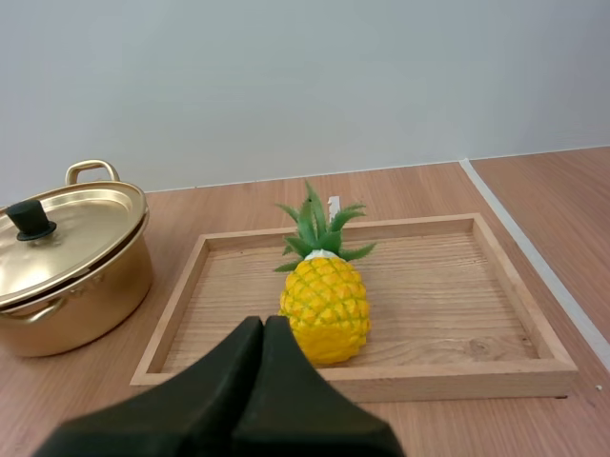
farther from camera: the spot at pixel <169, 259> or the spot at pixel <254, 299>?
the spot at pixel <169, 259>
From where this photo was taken, how far away is the spot at pixel <416, 220> (millimeters)?
331 mm
Compute the depth of the spot at pixel <483, 403> in camera coordinates. [millimeters]
213 mm
depth of the spot at pixel <238, 263>
[millimeters]
338 mm
Tell me how far into the scene the spot at pixel <145, 48> sits, measured from the camera. [millimeters]
388 mm
Camera distance of the spot at pixel <64, 25> (millimeters)?
376 mm
